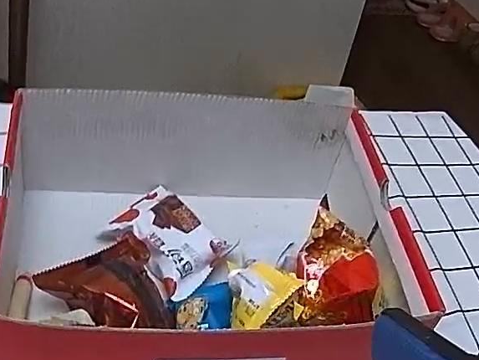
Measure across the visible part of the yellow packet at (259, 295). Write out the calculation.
Actual size ≈ 3.9 cm
Edges: (234, 297), (296, 293)
Size in the image = √((296 - 234)² + (297 - 293)²) = 62 px
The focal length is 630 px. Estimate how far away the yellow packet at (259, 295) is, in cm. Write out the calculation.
Depth = focal length · actual size / size in the image = 630 · 3.9 / 62 = 39.6 cm
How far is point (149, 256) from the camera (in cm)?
47.0
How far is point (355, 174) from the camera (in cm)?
48.5
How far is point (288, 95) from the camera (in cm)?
148.4
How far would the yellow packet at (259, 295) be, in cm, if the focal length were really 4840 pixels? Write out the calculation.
Depth = focal length · actual size / size in the image = 4840 · 3.9 / 62 = 304.5 cm
